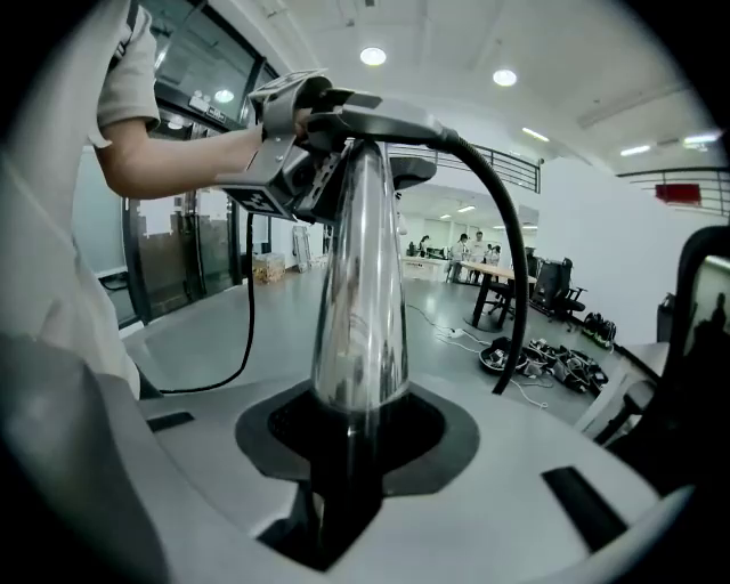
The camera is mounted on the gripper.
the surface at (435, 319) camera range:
212.1 cm
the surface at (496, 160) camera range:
311.7 cm
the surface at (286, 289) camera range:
281.8 cm
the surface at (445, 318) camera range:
216.6 cm
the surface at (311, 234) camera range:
476.4 cm
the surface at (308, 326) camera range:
175.9 cm
